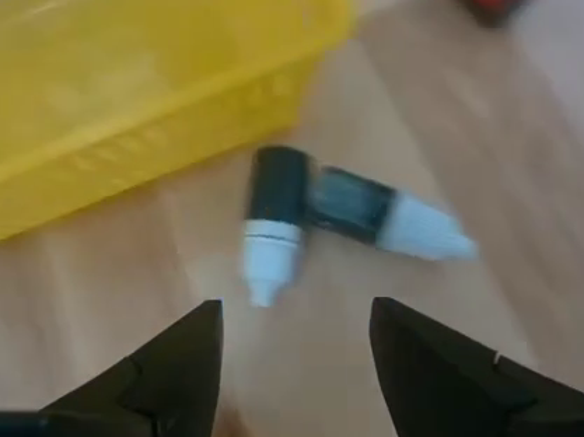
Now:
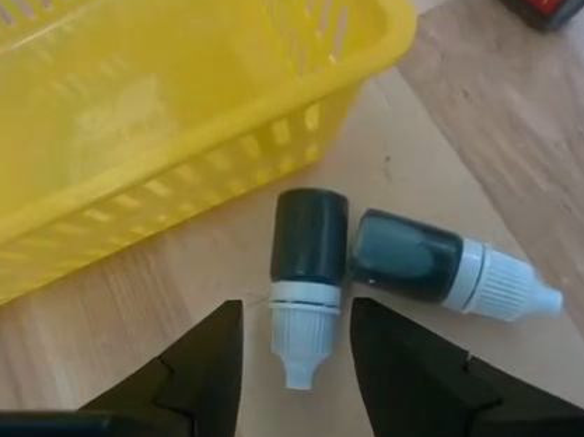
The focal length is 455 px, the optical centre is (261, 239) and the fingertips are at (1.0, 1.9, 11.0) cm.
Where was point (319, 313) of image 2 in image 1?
[282, 246]
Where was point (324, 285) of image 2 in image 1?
[287, 224]
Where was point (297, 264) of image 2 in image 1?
[267, 207]
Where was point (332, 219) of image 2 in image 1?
[296, 172]
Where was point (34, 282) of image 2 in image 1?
[50, 213]
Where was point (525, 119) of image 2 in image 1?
[466, 100]
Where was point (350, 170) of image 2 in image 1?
[319, 133]
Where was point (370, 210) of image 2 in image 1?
[327, 167]
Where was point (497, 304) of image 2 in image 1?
[421, 246]
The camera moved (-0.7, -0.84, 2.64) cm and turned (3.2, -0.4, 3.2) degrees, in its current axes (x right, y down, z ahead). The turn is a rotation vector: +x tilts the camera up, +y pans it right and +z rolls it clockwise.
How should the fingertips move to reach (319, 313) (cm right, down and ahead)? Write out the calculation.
In image 1: (282, 246)
Lens distortion: small
With the camera's turn undone = (282, 246) rotated by (-3.2, 0.4, -3.2) degrees = (286, 270)
Parallax in y = 270 − 313 = -43 px
Pixels from centre = 270 − 239 = 31 px
Depth = (focal length × move down − pixels from centre × move ahead) ÷ parallax = (455 × (-0.84) − 31 × 2.64) ÷ (-43) = (-382.2 − 81.84) ÷ (-43) = -464.04 ÷ (-43) = 10.8 cm
Right of the camera = (x − centre x) × depth ÷ focal length = (319 − 261) × 10.8 ÷ 455 = 1.4 cm
Down from the camera = (y − centre y) × depth ÷ focal length = (313 − 239) × 10.8 ÷ 455 = 1.8 cm
From the fingertips = (right, down, depth) − fingertips = (1.4, 1.8, 10.8) − (1.0, 1.9, 11.0) = (0.4, -0.1, -0.2) cm
Between the fingers? yes
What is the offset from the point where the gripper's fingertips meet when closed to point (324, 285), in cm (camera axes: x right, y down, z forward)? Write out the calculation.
In image 1: (287, 224)
Lens distortion: small
With the camera's turn undone = (287, 224) rotated by (-3.2, 0.4, -3.2) degrees = (290, 248)
Parallax in y = 248 − 285 = -37 px
Pixels from centre = 248 − 239 = 9 px
Depth = (focal length × move down − pixels from centre × move ahead) ÷ parallax = (455 × (-0.84) − 9 × 2.64) ÷ (-37) = (-382.2 − 23.76) ÷ (-37) = -405.96 ÷ (-37) = 11.0 cm
Right of the camera = (x − centre x) × depth ÷ focal length = (324 − 261) × 11.0 ÷ 455 = 1.5 cm
Down from the camera = (y − centre y) × depth ÷ focal length = (285 − 239) × 11.0 ÷ 455 = 1.1 cm
From the fingertips = (right, down, depth) − fingertips = (1.5, 1.1, 11.0) − (1.0, 1.9, 11.0) = (0.5, -0.8, 0.0) cm
Between the fingers? yes
